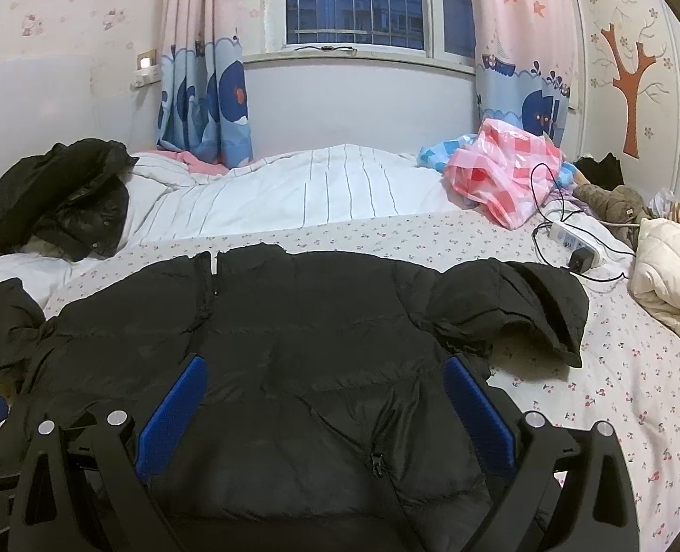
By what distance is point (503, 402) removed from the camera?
0.074 meters

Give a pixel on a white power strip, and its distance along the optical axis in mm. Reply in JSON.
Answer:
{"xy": [573, 240], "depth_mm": 535}

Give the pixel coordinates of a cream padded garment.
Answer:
[667,269]

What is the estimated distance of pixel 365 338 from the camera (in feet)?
0.900

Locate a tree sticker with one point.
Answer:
[628,88]

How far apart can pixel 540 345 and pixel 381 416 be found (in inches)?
9.41

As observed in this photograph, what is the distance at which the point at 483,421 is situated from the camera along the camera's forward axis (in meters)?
0.074

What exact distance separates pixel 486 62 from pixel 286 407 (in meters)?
1.198

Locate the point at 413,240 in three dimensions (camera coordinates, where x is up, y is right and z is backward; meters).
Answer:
(0.066, 0.137, -0.529)

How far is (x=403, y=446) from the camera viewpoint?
170 mm

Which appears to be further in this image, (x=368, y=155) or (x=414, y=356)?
(x=368, y=155)

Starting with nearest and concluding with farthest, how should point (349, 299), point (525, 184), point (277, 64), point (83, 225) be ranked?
1. point (349, 299)
2. point (83, 225)
3. point (525, 184)
4. point (277, 64)

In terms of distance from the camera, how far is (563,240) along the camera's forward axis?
55.7cm

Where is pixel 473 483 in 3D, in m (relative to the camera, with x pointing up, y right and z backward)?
(-0.136, 0.090, -0.141)

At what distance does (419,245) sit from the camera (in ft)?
1.698

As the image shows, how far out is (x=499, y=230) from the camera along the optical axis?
57.0cm

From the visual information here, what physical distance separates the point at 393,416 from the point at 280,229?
1.586 ft

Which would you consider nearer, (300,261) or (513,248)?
(300,261)

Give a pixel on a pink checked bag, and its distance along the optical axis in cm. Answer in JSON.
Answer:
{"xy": [500, 179], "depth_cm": 60.2}

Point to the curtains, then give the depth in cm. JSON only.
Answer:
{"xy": [201, 102], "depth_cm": 75.1}

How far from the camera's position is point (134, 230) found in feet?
1.913

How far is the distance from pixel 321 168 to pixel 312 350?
641mm
